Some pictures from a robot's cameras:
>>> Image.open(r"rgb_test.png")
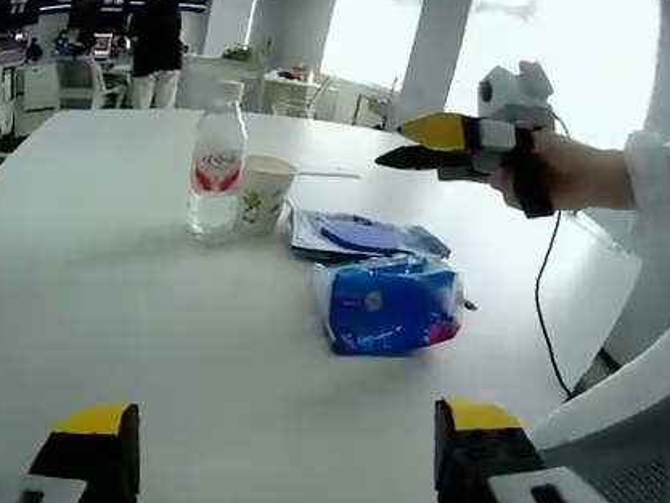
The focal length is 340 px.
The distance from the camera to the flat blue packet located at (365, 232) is 45.8 centimetres.
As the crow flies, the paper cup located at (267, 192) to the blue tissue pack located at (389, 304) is 18.6 centimetres.
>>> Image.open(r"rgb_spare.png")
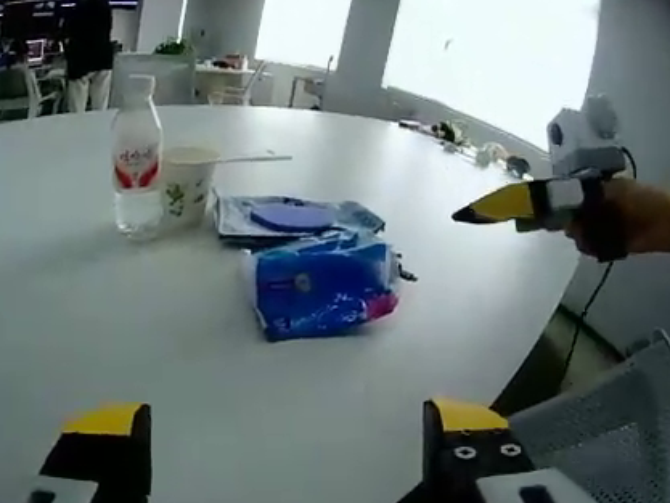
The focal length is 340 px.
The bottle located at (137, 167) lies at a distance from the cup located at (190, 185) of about 7.3 centimetres.
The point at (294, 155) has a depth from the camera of 73.0 centimetres.
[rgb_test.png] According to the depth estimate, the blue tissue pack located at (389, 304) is 31.0 centimetres from the camera.
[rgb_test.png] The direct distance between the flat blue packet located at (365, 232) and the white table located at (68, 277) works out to 36.3 centimetres.
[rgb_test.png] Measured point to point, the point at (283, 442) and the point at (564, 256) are 81.8 centimetres apart.
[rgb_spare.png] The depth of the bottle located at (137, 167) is 28.4 centimetres.
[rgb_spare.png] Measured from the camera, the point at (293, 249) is 34.2 centimetres away.
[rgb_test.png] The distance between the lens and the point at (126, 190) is 42.1 centimetres.
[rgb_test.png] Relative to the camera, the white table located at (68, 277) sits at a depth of 24.8 centimetres.
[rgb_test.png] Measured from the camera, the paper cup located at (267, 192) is 37.9 centimetres away.
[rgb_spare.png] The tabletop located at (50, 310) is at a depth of 21.0 centimetres.
